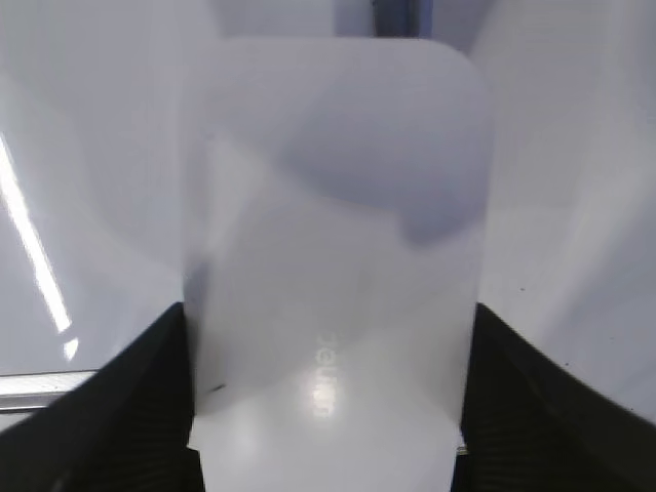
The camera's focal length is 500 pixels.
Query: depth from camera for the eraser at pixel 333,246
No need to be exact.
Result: About 10 centimeters.
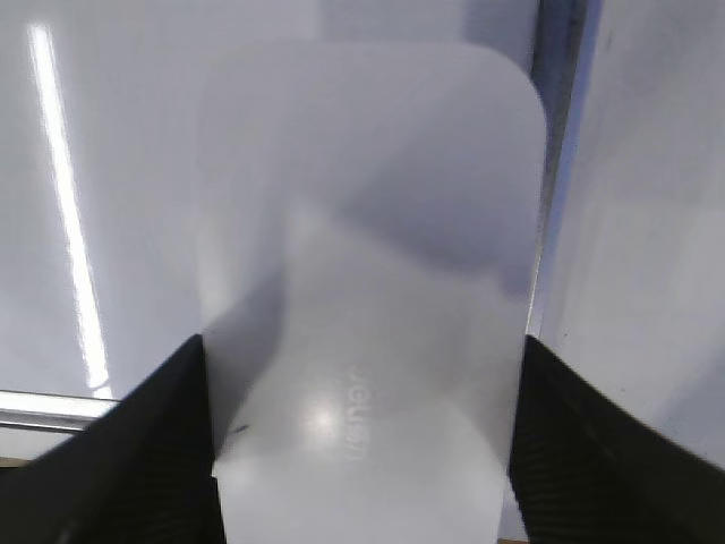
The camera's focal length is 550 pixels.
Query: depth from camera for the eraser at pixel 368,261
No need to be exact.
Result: About 10 centimeters.
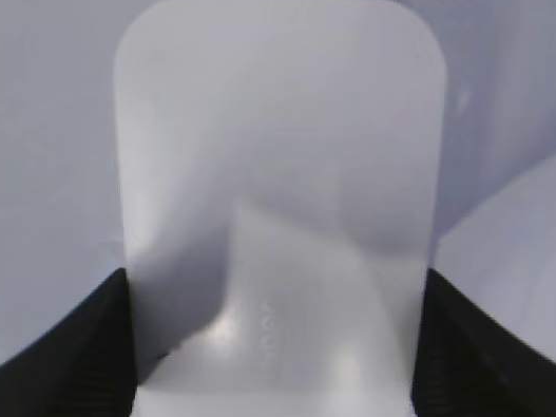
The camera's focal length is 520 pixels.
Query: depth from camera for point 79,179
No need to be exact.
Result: About 14 centimeters.
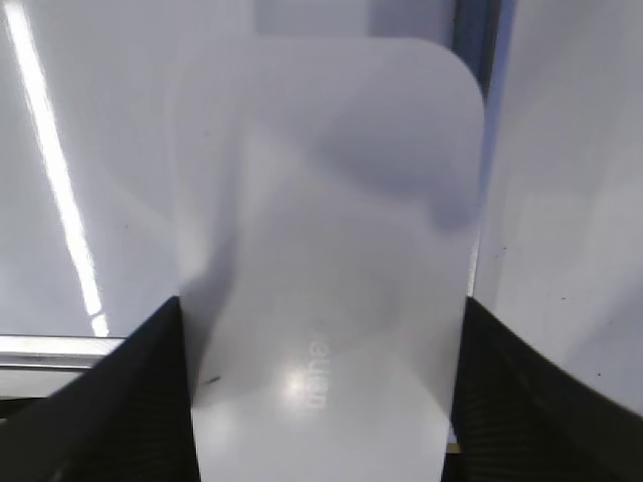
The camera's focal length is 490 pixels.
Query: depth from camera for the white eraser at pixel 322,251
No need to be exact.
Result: About 10 centimeters.
